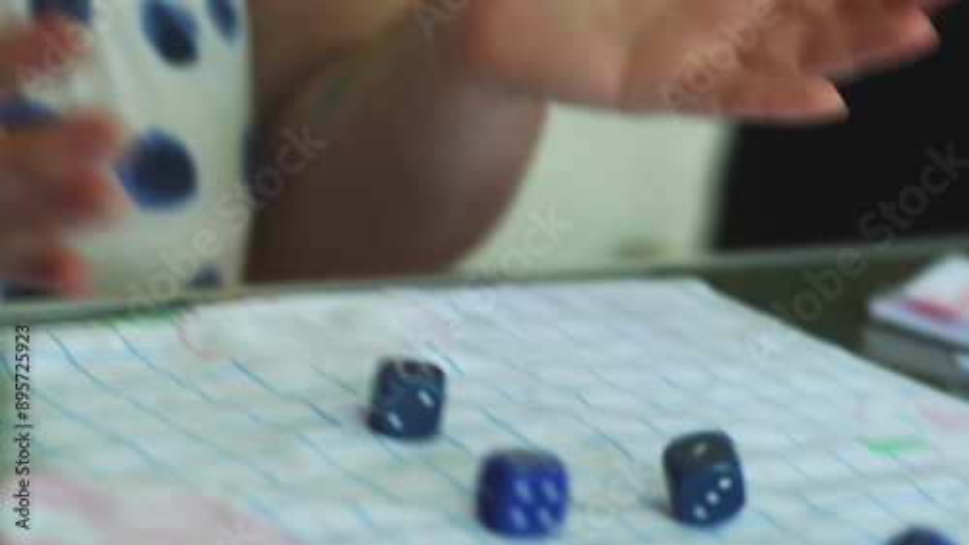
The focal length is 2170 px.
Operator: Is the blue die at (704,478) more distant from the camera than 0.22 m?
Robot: Yes.
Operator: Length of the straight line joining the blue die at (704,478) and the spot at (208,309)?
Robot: 0.128 m.
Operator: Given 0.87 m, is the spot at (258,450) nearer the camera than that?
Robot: Yes.
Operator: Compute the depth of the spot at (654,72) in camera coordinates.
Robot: 0.491 m.
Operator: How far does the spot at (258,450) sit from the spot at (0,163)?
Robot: 0.079 m.
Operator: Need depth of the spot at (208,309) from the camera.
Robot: 0.489 m.
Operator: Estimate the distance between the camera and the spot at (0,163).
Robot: 0.441 m.
